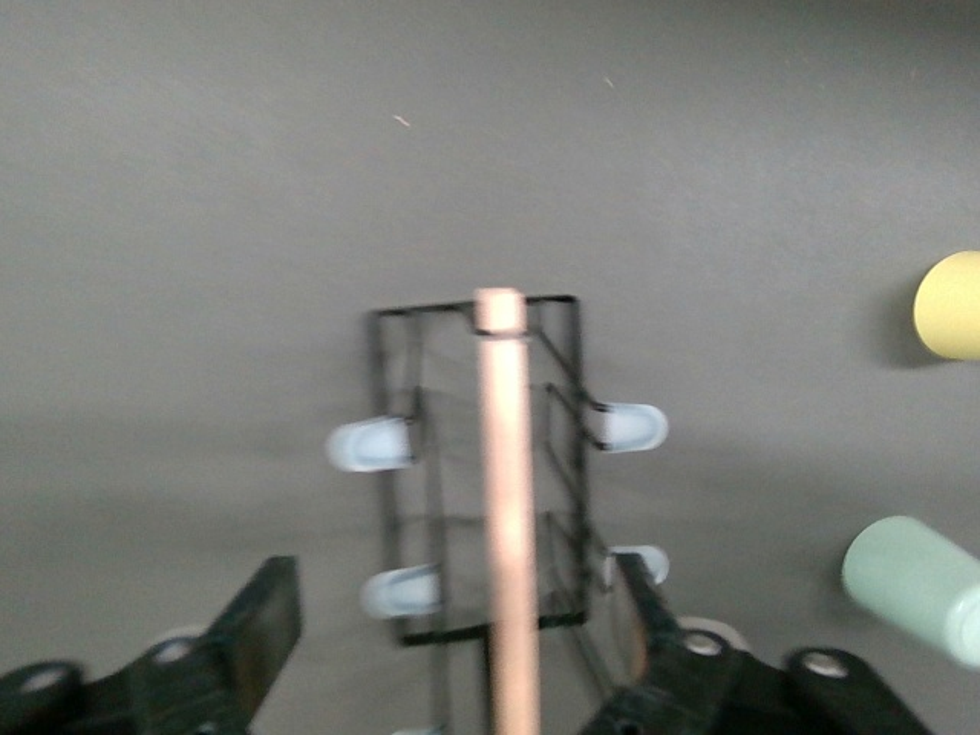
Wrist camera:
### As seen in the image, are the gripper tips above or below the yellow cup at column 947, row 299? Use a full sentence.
The gripper tips appear below the yellow cup at column 947, row 299 in the image.

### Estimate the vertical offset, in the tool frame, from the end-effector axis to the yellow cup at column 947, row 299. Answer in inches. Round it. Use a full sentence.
For the arm to point straight at the yellow cup at column 947, row 299, its up/down shift in gripper coordinates is 4 inches up.

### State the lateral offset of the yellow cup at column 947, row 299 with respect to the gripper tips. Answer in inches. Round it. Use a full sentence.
The horizontal offset in the image from the tool tip to the yellow cup at column 947, row 299 is 12 inches right.

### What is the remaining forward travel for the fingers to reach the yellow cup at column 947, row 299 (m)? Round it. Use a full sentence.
The forward offset of the yellow cup at column 947, row 299 from the gripper's fingertips along the gripper's pointing direction is 0.24 metres.

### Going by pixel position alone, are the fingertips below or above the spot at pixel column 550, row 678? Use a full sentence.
In the photo, the fingertips are above the spot at pixel column 550, row 678.

